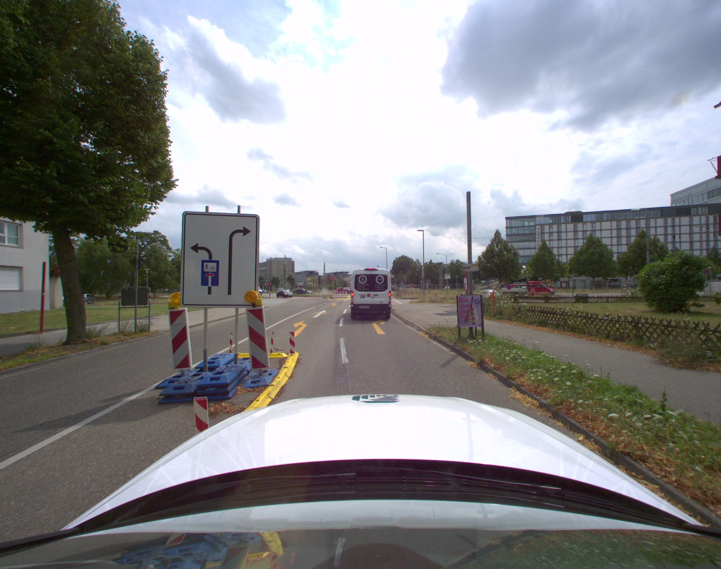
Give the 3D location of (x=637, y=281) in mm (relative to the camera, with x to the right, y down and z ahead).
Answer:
(12632, -131, 12416)

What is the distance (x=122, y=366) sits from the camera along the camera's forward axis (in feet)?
20.7

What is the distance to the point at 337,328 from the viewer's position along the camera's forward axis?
10946 mm

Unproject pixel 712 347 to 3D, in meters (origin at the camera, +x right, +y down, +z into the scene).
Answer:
(6.29, 1.11, 4.80)

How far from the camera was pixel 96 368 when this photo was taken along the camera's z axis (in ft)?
20.7

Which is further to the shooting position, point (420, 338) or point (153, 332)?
point (153, 332)

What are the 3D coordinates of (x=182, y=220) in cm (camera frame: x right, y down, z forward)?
(-299, -107, 496)

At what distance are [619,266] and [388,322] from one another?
7358 centimetres

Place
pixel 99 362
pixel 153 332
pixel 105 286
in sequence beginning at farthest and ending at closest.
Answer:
pixel 105 286
pixel 153 332
pixel 99 362

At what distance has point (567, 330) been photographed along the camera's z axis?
811 centimetres

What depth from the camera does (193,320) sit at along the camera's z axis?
15126mm

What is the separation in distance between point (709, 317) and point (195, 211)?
627 inches

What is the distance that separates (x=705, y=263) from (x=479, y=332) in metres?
11.3

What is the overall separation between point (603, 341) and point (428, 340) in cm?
427

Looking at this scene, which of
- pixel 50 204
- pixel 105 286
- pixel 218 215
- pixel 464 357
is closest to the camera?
pixel 218 215

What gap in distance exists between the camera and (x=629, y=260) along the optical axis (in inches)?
2363

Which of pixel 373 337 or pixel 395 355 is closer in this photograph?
pixel 395 355

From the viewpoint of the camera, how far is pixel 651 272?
38.7 feet

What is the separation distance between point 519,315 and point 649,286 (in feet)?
18.8

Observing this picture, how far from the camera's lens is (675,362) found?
4667mm

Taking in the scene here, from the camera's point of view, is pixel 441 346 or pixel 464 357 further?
pixel 441 346

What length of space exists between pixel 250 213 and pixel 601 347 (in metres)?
8.10

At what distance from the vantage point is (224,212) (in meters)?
5.42
